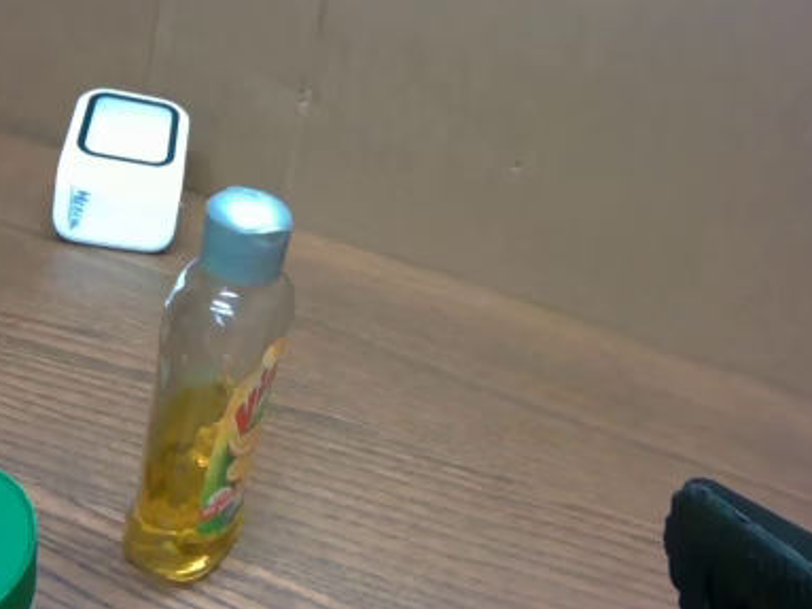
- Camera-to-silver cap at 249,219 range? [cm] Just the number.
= 23.4
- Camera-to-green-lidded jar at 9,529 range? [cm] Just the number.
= 19.3
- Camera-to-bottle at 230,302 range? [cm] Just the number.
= 23.9
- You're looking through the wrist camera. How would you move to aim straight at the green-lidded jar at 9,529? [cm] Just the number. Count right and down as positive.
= [-9.4, 7.9]
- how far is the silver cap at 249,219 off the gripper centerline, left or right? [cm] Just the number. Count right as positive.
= -3.2
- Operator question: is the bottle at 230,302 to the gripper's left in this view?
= yes
